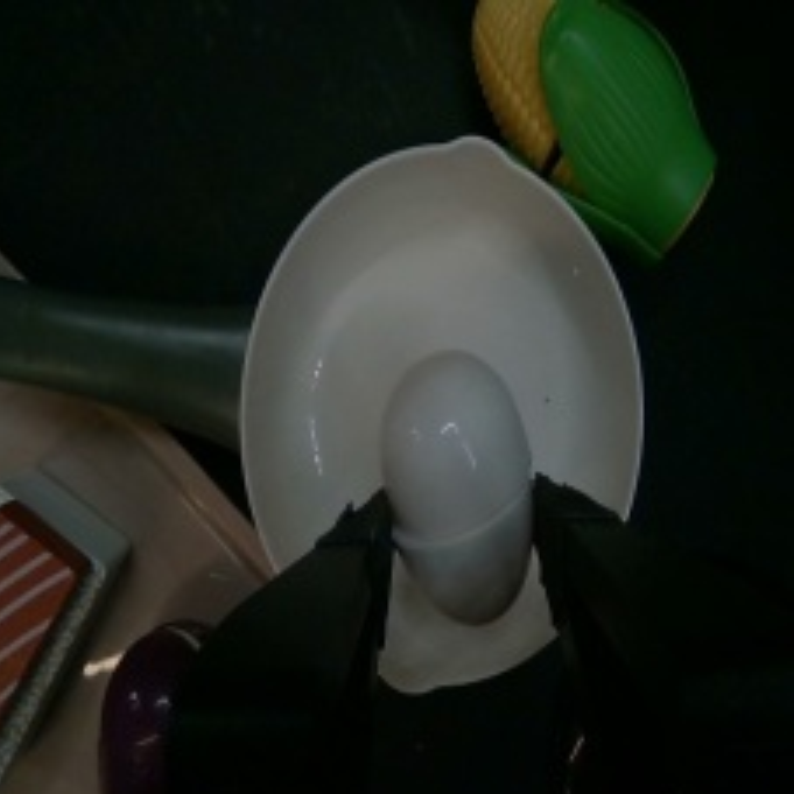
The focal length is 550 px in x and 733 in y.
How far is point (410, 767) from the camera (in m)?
0.186
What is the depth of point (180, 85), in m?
0.160
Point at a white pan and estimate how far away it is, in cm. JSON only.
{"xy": [424, 334], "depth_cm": 16.0}
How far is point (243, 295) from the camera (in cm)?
16.6
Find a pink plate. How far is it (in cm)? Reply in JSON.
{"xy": [78, 473], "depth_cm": 16.7}
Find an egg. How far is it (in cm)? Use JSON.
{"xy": [452, 491], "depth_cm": 11.7}
